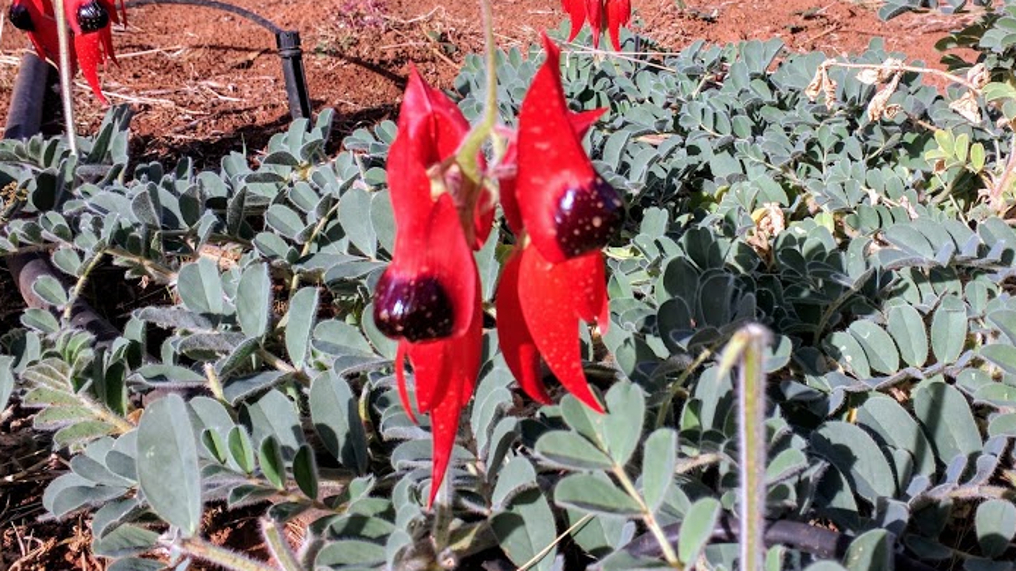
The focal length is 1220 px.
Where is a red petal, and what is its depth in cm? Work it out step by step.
Location: (548, 155)
Edges: (548, 38), (548, 258)
Apparent size = 258 - 38 = 220 px
Real size ≈ 4.9 cm
Distance from the camera = focal length · real size / apparent size = 1220 · 4.9 / 220 = 27.2 cm
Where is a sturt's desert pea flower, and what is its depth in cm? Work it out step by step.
Location: (464, 224)
Edges: (432, 499), (549, 44)
Apparent size = √((549 - 432)² + (499 - 44)²) = 470 px
Real size ≈ 10.7 cm
Distance from the camera = focal length · real size / apparent size = 1220 · 10.7 / 470 = 27.8 cm
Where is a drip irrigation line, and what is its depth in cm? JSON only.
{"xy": [281, 44], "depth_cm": 69.0}
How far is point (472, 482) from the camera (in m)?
0.35
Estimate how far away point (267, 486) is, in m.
0.34
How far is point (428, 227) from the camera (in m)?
0.28
